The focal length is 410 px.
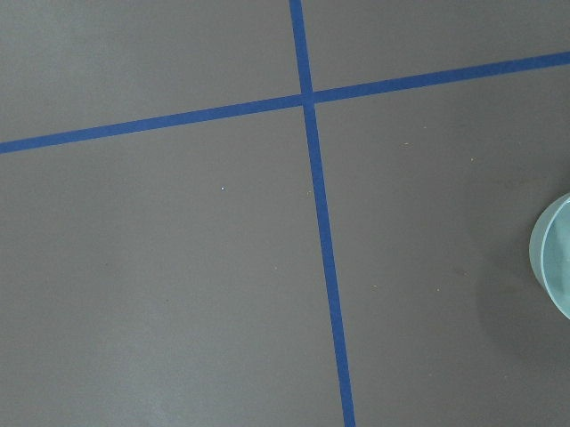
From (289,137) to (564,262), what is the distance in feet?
0.82

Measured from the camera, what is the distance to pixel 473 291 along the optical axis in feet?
1.16

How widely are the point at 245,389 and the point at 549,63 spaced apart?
0.38m

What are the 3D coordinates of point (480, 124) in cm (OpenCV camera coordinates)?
(16.2, -7.6, 34.2)

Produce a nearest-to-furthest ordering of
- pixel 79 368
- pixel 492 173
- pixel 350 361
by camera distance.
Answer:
1. pixel 492 173
2. pixel 350 361
3. pixel 79 368

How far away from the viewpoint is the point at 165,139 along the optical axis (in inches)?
14.53

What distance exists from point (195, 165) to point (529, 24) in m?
0.30

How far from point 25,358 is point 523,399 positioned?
0.46 m

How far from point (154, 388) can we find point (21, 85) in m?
0.31

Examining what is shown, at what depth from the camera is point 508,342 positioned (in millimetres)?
352

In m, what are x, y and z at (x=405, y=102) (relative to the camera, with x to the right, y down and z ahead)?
(0.101, -0.094, 0.346)

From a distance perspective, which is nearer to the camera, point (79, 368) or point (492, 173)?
point (492, 173)

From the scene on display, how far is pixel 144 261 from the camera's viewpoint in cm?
38.0

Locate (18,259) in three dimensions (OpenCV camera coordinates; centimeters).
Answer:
(-25.4, 4.2, 39.2)

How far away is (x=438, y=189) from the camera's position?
0.35 m

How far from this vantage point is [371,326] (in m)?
0.36

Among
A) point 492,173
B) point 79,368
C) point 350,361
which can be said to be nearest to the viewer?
point 492,173

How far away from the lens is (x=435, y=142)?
0.35 m

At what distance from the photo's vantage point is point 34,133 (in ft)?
1.25

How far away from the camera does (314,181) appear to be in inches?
14.11

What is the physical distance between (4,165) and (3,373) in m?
0.20

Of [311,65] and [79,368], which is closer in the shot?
[311,65]
